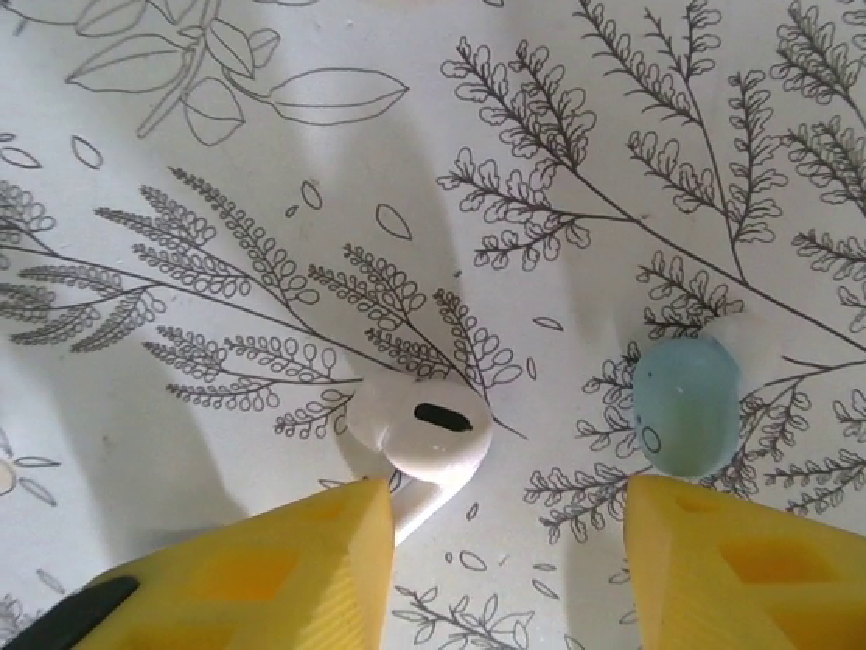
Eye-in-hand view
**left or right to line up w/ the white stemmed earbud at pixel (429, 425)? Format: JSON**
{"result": "left"}

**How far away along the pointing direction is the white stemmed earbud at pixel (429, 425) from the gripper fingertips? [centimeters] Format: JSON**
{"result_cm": 0.8}

